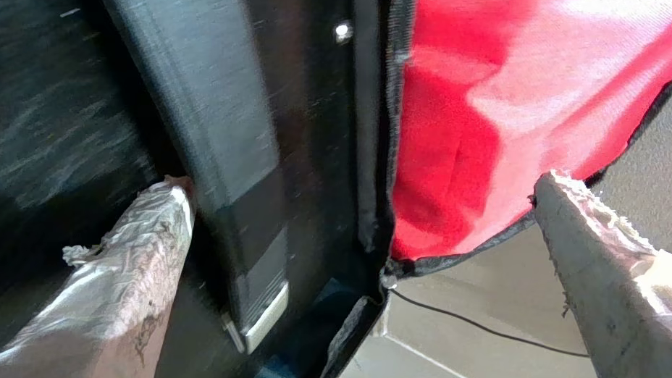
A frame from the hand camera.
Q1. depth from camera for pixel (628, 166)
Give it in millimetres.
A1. Close to 344 millimetres.

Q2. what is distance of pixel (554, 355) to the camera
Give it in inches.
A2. It's roughly 21.7 inches from the lens.

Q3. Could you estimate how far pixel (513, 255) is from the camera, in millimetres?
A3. 480 millimetres or so.

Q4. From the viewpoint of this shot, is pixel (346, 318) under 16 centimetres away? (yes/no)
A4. no

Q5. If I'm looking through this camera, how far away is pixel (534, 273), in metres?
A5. Around 0.479 metres.

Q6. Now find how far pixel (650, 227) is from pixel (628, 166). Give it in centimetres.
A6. Roughly 6.0 centimetres.

